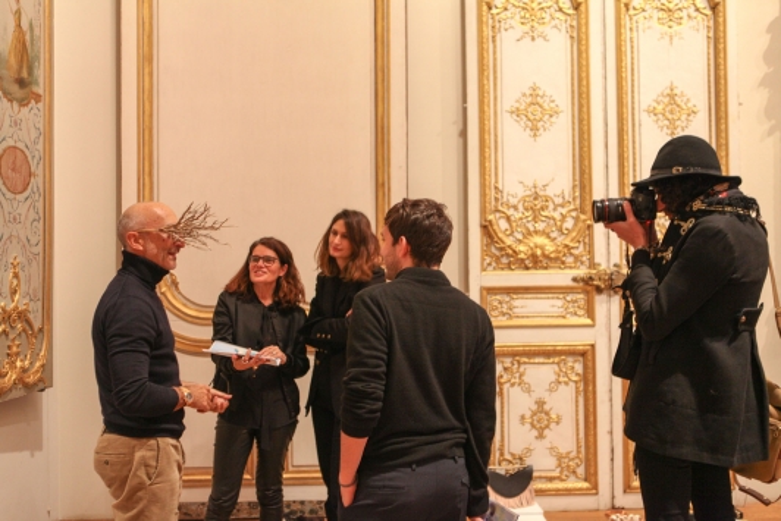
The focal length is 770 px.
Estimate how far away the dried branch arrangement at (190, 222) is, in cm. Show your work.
Edges: (166, 227), (230, 227)
True size ≈ 19.9 cm
Apparent size = 230 - 166 = 64 px
Depth = focal length × true size / apparent size = 770 × 19.9 / 64 = 239.4 cm
